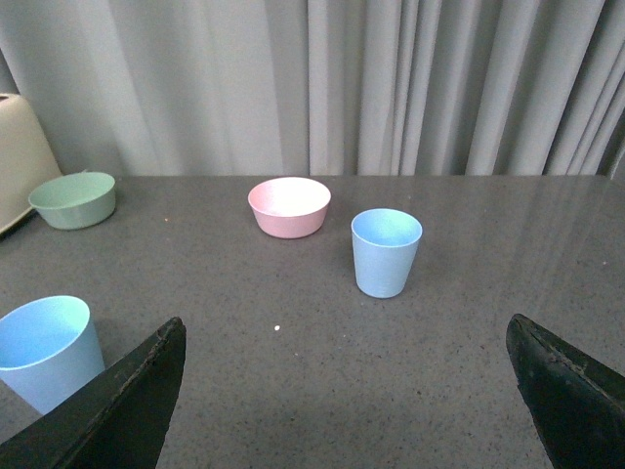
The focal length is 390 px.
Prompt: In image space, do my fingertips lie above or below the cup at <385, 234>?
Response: below

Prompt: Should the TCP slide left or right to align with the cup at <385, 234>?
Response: right

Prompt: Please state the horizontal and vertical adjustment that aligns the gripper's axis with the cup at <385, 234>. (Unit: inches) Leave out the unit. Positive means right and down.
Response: 3.1, 6.4

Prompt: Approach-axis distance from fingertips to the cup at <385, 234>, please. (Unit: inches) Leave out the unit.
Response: 13.3

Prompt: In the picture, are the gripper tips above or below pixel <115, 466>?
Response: above

